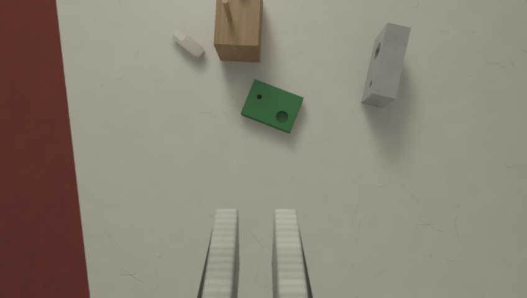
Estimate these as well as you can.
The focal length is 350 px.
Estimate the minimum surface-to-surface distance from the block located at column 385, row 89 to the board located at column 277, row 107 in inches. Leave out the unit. 2.7
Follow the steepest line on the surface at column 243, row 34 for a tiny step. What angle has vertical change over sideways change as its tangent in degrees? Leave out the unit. 0
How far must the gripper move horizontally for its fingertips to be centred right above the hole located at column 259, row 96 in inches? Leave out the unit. 4.7
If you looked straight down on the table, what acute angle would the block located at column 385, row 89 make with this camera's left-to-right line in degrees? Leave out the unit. 76
